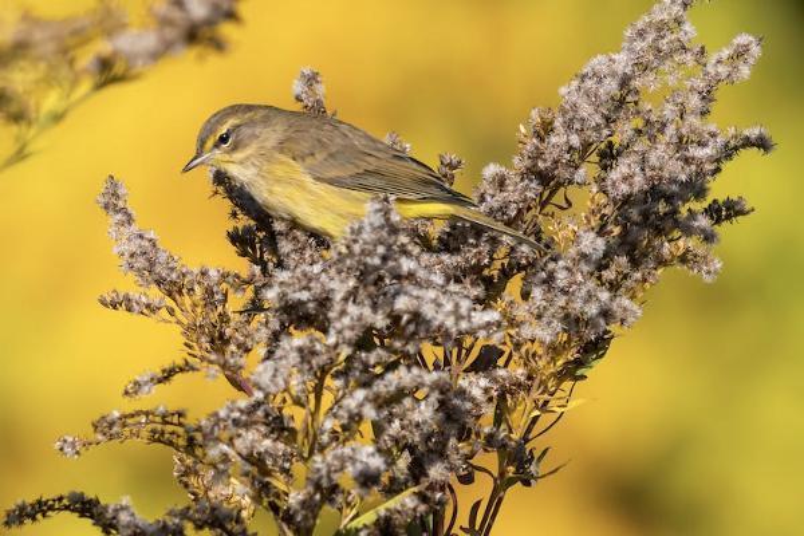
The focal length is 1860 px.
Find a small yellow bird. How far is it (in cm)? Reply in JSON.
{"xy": [324, 169], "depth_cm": 66.0}
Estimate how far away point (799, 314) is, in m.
0.716
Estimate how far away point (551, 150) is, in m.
0.472
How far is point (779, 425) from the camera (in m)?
0.704
